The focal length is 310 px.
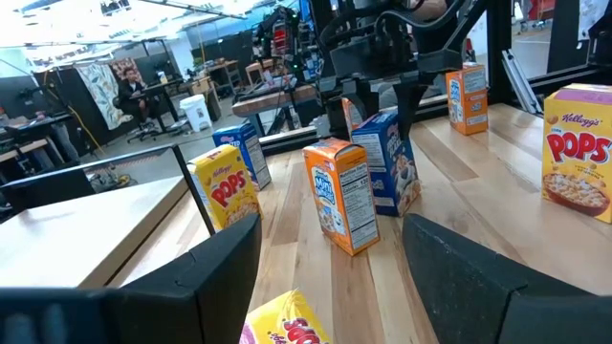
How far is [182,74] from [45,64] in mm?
1593

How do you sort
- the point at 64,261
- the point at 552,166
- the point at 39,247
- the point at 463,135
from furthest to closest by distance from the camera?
1. the point at 463,135
2. the point at 552,166
3. the point at 39,247
4. the point at 64,261

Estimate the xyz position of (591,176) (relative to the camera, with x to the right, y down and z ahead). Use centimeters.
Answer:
(28.1, 0.2, 30.3)

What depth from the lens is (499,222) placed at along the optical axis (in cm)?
34.8

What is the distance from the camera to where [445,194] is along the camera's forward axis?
428 millimetres

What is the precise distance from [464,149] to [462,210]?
19.0 centimetres

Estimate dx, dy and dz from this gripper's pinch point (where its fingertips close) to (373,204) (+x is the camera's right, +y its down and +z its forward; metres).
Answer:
(0.064, 0.015, 0.241)

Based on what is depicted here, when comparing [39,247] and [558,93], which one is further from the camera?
[558,93]

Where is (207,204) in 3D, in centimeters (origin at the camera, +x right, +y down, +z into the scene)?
(-14.1, 4.1, 43.2)

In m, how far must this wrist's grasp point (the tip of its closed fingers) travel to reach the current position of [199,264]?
0.053

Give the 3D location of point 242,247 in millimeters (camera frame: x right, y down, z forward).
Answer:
(-18, 19, 83)

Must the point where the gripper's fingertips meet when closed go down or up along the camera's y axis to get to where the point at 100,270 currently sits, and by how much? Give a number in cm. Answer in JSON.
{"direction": "down", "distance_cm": 4.1}

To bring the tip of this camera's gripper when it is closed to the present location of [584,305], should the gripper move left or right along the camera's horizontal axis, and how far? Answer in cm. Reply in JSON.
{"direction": "right", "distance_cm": 3.0}

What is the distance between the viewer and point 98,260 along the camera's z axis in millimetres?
195

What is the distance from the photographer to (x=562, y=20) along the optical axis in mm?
2137

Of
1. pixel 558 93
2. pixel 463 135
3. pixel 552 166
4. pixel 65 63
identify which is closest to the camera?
pixel 558 93

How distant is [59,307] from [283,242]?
39.5 cm

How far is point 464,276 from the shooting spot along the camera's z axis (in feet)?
0.235

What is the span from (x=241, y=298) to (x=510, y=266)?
0.217ft

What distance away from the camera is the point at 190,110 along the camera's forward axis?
4376 mm

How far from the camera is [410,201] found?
420 millimetres

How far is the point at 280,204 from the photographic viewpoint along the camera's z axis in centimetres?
52.3

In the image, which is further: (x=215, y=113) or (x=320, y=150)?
(x=215, y=113)

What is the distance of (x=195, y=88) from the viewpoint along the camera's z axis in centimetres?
454.0

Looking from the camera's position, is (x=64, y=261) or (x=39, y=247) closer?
(x=64, y=261)

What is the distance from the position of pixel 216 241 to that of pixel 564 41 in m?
2.930

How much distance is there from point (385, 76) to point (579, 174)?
0.750 feet
